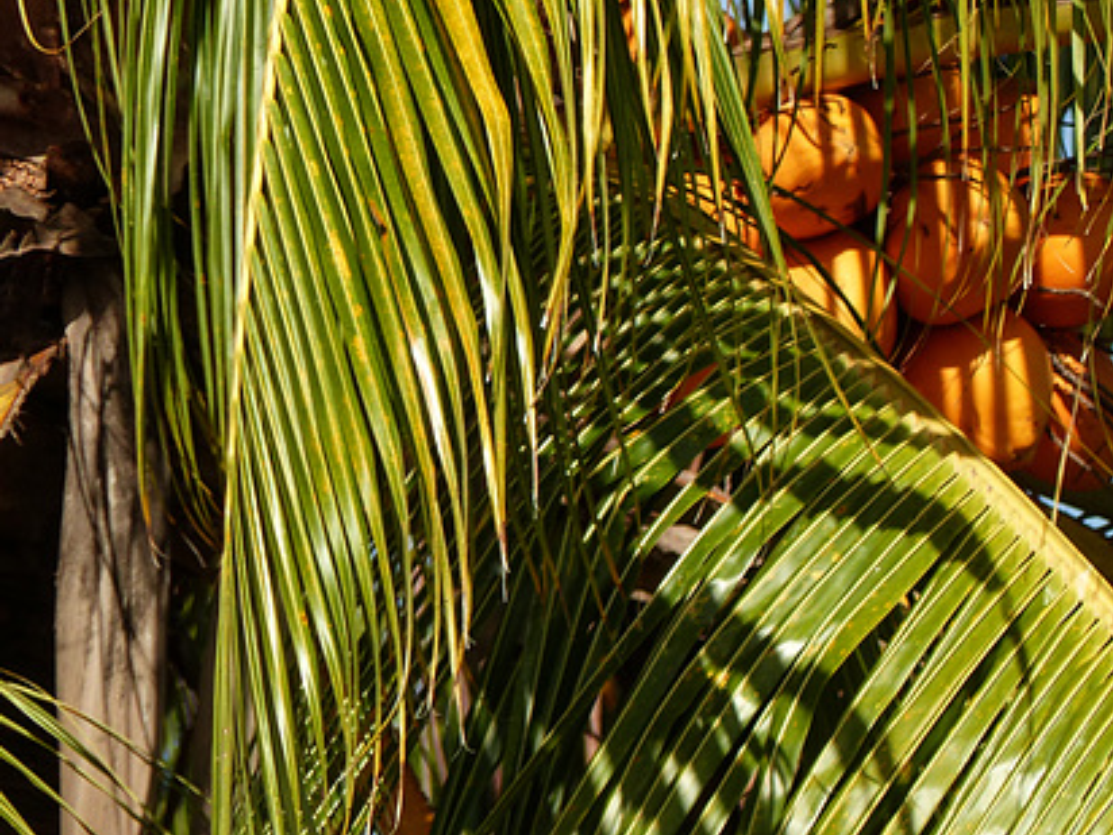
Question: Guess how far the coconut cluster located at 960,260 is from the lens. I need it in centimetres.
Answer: 353.9 cm

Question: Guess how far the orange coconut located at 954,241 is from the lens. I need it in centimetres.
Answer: 354.7 cm

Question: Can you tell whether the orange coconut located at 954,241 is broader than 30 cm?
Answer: no

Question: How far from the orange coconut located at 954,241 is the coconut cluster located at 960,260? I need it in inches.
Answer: 1.0 in

